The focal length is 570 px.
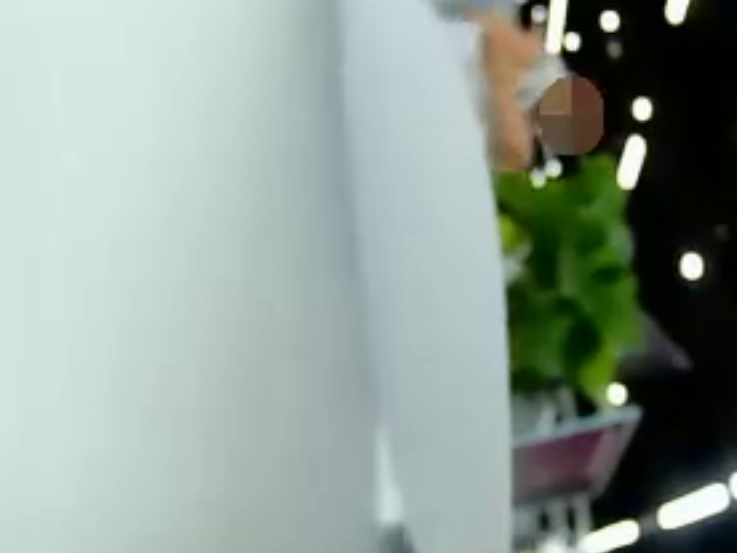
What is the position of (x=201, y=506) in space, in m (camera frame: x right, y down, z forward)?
(-0.030, 0.037, 0.088)

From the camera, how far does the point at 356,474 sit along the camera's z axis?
209mm

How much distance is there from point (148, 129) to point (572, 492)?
38.95 inches

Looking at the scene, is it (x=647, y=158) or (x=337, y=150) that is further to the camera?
(x=647, y=158)

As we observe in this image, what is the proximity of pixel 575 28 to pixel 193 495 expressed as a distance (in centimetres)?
599.8

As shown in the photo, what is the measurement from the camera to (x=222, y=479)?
0.098 metres

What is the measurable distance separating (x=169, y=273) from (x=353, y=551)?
0.137m

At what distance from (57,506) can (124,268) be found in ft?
0.109

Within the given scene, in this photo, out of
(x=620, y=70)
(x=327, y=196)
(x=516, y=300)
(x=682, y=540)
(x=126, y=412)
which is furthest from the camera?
(x=620, y=70)

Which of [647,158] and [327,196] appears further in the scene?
[647,158]

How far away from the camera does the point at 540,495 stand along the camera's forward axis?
2.882 feet

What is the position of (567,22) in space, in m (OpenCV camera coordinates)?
(1.857, -2.589, 5.102)

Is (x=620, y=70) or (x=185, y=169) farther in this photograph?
(x=620, y=70)

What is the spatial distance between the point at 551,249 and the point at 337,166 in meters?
0.445

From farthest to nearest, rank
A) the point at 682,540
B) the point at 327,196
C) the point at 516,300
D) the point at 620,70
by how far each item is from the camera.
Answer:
the point at 620,70
the point at 682,540
the point at 516,300
the point at 327,196

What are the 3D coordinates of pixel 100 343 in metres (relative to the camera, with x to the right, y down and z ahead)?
(-0.035, 0.008, 0.068)

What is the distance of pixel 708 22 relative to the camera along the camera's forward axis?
336.9 centimetres

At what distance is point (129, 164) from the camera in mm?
77

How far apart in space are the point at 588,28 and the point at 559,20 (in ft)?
1.061

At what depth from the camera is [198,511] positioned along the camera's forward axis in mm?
86

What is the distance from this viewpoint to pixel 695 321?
3.946 meters

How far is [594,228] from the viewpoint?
0.617 m

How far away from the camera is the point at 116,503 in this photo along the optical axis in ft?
0.213
